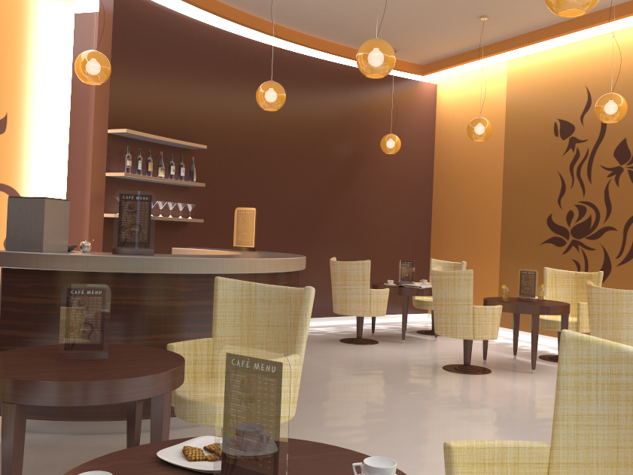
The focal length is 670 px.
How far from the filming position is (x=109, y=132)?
6.89m

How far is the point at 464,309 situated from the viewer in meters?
6.32

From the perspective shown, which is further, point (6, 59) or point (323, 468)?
point (6, 59)

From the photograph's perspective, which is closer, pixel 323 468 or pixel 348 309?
pixel 323 468

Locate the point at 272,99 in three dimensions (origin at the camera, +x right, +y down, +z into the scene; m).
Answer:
(-0.42, -1.34, 6.47)

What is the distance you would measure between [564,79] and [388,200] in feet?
10.1

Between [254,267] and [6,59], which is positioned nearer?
[254,267]

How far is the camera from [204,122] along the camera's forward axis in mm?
8142

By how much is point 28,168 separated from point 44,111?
2.16 feet

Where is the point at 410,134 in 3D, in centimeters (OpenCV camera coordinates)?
(148, -162, 1047)

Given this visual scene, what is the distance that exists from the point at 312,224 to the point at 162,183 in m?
2.56

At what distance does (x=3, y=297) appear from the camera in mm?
4126

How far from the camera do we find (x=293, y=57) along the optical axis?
9.19 metres

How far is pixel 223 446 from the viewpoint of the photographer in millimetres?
1534

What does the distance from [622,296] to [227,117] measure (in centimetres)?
534

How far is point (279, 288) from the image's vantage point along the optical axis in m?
3.72

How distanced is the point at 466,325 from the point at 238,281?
10.5 feet

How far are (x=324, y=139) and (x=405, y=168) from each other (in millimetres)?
1586

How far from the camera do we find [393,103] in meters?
10.3

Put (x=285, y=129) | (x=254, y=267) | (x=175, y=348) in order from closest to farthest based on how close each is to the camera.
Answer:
(x=175, y=348)
(x=254, y=267)
(x=285, y=129)

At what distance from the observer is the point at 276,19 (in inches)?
334

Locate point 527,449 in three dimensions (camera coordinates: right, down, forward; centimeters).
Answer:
(63, 63, 199)

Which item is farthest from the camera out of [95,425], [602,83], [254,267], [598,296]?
[602,83]
